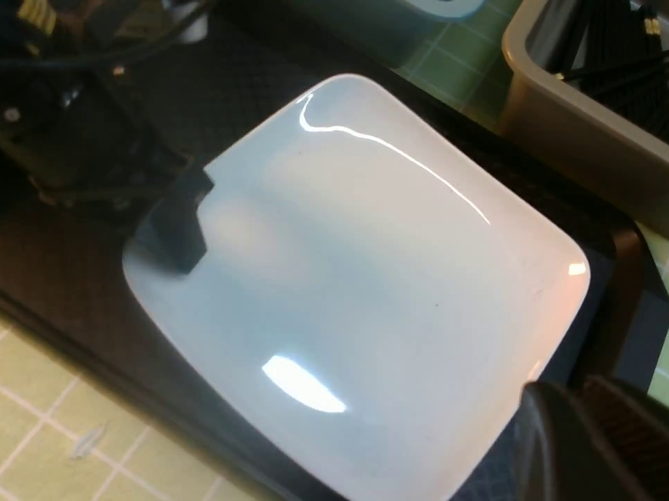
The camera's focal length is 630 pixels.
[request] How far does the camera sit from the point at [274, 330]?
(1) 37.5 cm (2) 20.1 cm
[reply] 1
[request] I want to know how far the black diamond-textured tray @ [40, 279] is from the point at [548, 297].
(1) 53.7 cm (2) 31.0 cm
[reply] 2
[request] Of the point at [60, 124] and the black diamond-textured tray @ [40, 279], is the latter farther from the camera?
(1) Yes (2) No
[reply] 1
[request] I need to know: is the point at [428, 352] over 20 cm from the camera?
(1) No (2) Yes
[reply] 2
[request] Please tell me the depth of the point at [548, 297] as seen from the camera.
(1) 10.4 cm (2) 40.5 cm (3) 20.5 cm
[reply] 2
